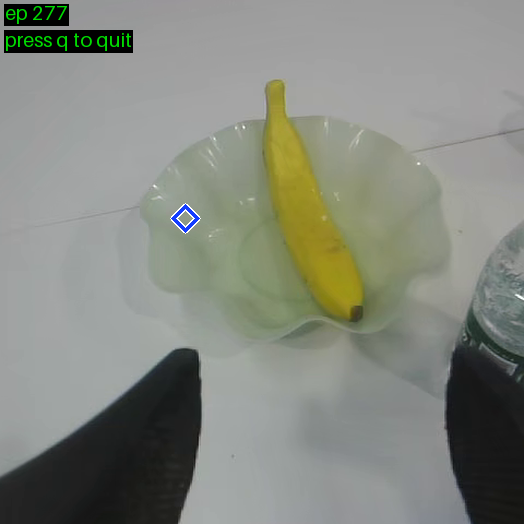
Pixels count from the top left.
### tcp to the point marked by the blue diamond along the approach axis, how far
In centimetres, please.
Approximately 28.1 centimetres.

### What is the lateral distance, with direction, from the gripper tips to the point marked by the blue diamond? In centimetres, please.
10.1 centimetres left.

